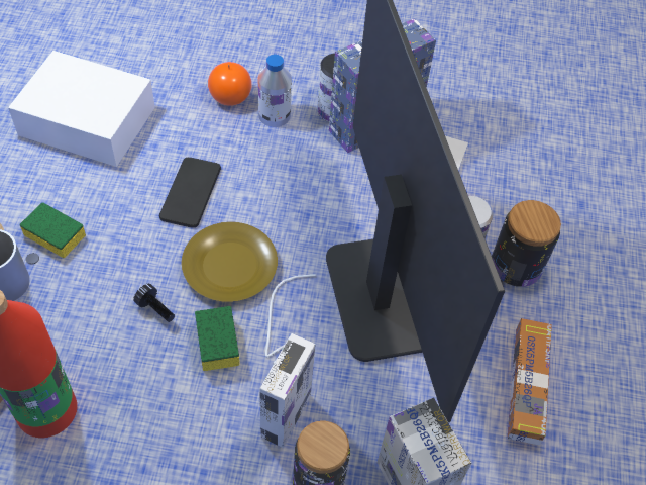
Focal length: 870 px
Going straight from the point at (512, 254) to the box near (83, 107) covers 0.8 meters.
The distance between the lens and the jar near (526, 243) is 1.3 meters.
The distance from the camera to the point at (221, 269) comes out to 1.4 meters.
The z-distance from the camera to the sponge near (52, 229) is 1.4 meters.
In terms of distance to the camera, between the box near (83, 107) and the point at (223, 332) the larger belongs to the box near (83, 107).
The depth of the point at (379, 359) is 1.4 meters.
